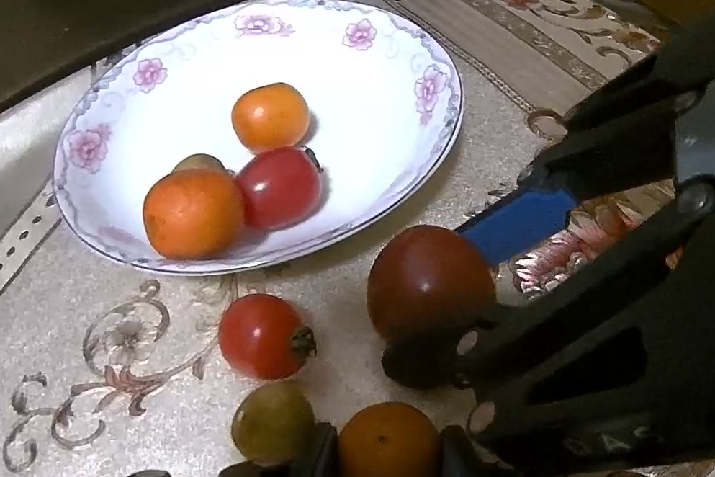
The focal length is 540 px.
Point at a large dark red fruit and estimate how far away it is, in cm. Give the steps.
Position in the image: (429, 279)
Opposite edges: (367, 293), (486, 265)
Apparent size = √((486 - 367)² + (293 - 265)²) = 122 px
Real size ≈ 3.8 cm
Distance from the camera = focal length × real size / apparent size = 540 × 3.8 / 122 = 16.8 cm
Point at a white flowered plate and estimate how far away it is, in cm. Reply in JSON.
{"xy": [377, 81], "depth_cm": 24.2}
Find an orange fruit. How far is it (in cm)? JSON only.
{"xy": [389, 445], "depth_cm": 14.2}
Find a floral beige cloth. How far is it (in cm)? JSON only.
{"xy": [1, 374], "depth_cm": 17.6}
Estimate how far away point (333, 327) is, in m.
0.19
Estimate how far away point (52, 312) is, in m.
0.19
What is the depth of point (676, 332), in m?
0.07
